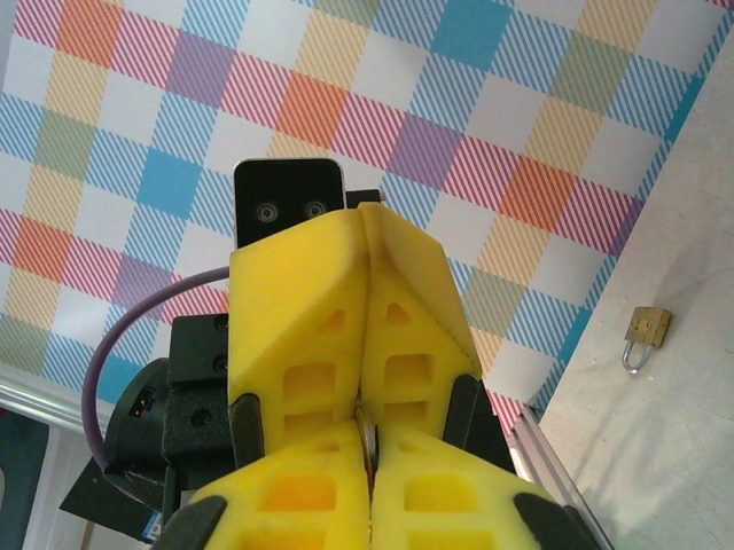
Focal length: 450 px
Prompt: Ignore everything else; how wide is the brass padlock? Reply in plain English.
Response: Something like 3.8 cm.

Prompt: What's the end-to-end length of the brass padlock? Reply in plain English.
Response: 7.5 cm.

